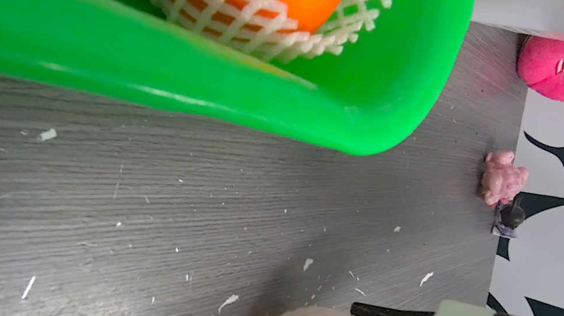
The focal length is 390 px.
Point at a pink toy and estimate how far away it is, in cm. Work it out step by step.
Position in the image: (504, 178)
Edge pixels: (481, 178), (526, 180)
Size in the image = sqrt((526 - 481)^2 + (180 - 178)^2) = 45 px
Physical size ≈ 5.5 cm
Distance = focal length * physical size / size in the image = 390 * 5.5 / 45 = 47.7 cm
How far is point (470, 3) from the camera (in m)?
0.15
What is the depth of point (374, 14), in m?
0.15
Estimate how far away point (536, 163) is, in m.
0.66
